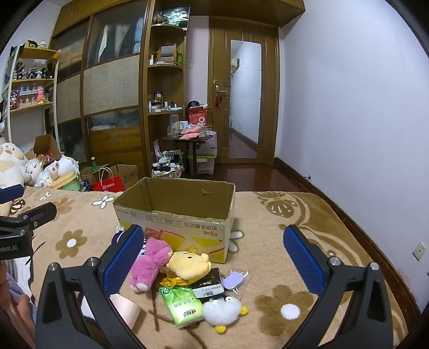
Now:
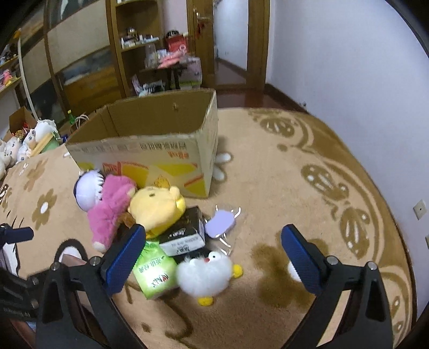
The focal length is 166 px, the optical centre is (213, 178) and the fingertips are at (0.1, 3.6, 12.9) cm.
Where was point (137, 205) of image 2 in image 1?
[178, 263]
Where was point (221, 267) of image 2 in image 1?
[235, 305]
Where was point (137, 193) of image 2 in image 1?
[174, 254]
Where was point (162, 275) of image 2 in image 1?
[191, 310]
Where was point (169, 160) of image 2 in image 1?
[202, 236]
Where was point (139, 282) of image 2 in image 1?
[173, 314]
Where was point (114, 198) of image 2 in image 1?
[157, 256]
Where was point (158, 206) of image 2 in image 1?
[197, 265]
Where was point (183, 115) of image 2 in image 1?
[210, 200]
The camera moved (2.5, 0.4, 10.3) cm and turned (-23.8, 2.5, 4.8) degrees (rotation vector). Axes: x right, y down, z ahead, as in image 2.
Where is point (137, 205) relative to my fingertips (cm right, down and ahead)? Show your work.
In image 1: (178, 263)
Lens distortion: too large to triangulate
Depth ≈ 17.4 cm
Right of the camera ≈ -8.7 cm
Down from the camera ≈ 3.1 cm
Offset = (right, down, depth) - fingertips = (-8.7, 3.1, 17.4) - (0.1, 3.6, 12.9) = (-8.8, -0.5, 4.5) cm
Is that point where the fingertips would close? no
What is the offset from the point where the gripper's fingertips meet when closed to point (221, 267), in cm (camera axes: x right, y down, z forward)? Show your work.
In image 1: (235, 305)
Lens distortion: too large to triangulate
Depth ≈ 14.3 cm
Right of the camera ≈ 0.7 cm
Down from the camera ≈ 8.6 cm
Offset = (right, down, depth) - fingertips = (0.7, 8.6, 14.3) - (0.1, 3.6, 12.9) = (0.6, 5.0, 1.4) cm
Is that point where the fingertips would close? no
